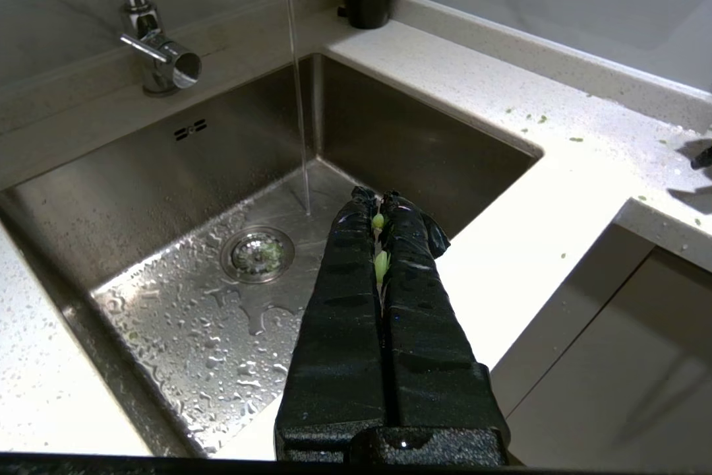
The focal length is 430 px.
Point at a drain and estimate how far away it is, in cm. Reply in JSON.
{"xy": [256, 256], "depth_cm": 66.4}
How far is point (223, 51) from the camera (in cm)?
66.0
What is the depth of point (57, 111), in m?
0.546
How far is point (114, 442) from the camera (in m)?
0.288
